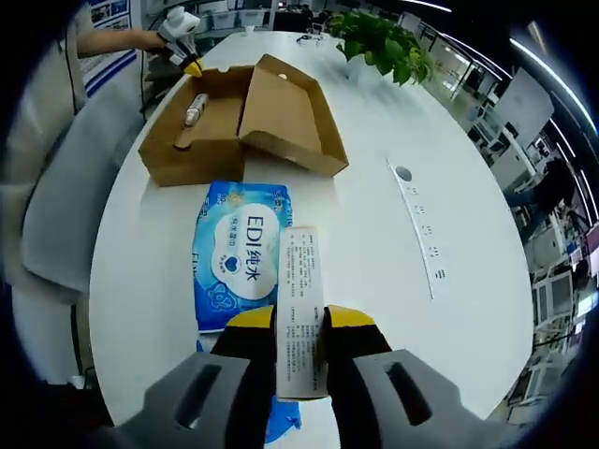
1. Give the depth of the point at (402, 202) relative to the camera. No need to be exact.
About 13 inches.
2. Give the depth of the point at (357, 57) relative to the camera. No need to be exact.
About 18 inches.
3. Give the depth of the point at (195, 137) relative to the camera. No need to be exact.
About 13 inches.
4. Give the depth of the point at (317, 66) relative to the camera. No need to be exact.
About 23 inches.
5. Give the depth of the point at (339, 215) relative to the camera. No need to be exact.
About 11 inches.
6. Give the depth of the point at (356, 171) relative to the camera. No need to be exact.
About 13 inches.
